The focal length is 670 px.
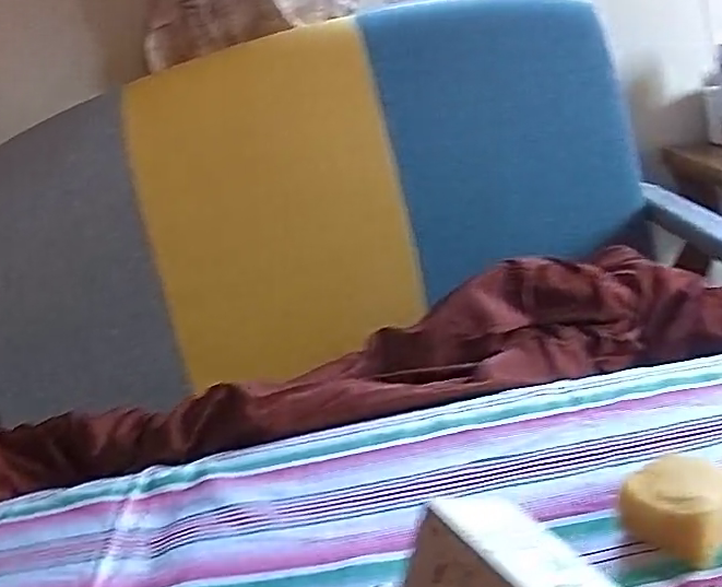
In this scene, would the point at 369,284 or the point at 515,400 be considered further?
the point at 369,284

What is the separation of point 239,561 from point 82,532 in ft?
0.497

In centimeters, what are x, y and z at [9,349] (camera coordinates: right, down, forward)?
(-58.9, 6.1, 102.6)

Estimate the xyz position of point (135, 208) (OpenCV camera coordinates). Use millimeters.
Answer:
(-340, -145, 996)

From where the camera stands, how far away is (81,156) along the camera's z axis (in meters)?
1.002

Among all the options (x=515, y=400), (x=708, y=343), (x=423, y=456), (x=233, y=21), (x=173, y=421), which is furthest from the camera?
(x=233, y=21)

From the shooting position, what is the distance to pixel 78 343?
101.9 cm

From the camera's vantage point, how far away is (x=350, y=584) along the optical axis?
0.342 meters

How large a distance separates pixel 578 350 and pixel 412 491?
0.985 feet

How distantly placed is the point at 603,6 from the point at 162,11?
2.700 ft

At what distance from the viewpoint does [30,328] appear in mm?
1020

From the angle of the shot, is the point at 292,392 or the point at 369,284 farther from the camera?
the point at 369,284

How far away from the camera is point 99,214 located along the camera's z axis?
3.281 feet

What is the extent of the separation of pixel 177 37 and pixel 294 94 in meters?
0.309

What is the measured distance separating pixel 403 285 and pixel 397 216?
103 millimetres

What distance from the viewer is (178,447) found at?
527 mm

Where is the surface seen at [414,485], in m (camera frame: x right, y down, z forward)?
(0.035, 0.122, 0.417)

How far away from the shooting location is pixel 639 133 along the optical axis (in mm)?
1276

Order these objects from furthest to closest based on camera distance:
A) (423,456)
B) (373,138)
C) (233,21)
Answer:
1. (233,21)
2. (373,138)
3. (423,456)

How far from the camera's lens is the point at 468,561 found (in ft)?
0.867

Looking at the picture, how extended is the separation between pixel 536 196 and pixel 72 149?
28.23 inches

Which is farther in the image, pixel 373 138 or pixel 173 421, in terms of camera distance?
pixel 373 138

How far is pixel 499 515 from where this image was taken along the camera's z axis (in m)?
0.298
